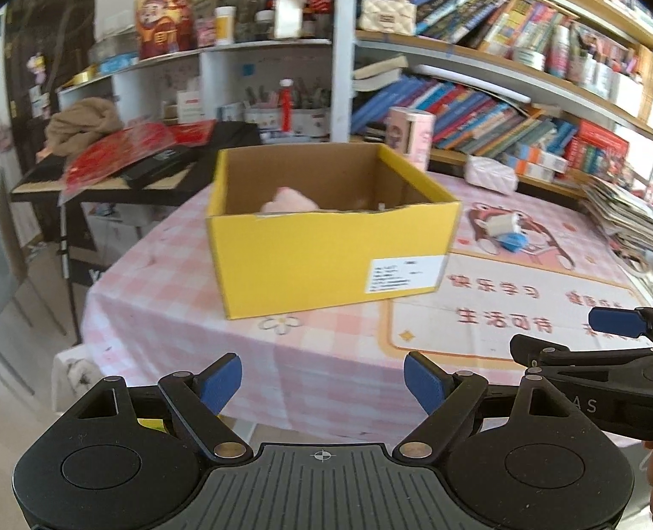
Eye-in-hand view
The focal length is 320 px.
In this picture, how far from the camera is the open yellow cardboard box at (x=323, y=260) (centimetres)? The distance between the lens and the open yellow cardboard box at (x=323, y=260) is 28.9 centimetres.
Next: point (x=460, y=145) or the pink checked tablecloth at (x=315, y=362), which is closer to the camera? Weighing point (x=460, y=145) against the pink checked tablecloth at (x=315, y=362) for camera distance, the nearer is the pink checked tablecloth at (x=315, y=362).
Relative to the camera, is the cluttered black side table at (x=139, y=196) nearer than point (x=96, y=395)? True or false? false
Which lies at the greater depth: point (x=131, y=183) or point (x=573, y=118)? Checking point (x=131, y=183) against point (x=573, y=118), the farther from the camera turns out to be point (x=573, y=118).
